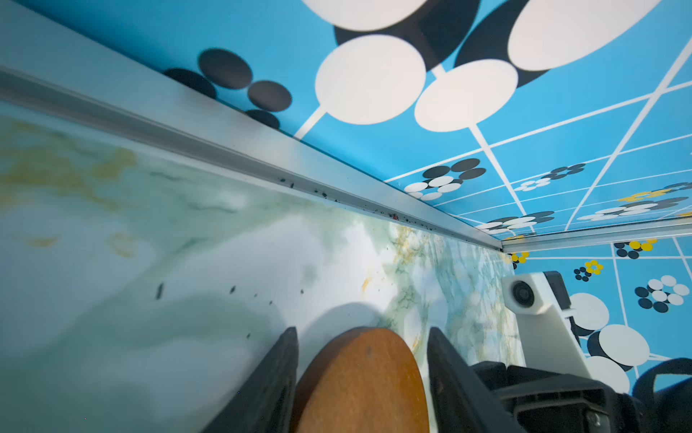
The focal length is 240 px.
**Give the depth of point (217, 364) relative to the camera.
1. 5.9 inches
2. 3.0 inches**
2

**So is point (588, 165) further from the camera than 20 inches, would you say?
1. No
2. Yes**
1

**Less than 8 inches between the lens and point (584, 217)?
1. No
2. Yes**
1

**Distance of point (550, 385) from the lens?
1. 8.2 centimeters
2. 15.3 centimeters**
2

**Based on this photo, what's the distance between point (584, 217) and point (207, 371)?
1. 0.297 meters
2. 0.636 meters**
2

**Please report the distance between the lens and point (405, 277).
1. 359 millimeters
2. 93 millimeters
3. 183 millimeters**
3

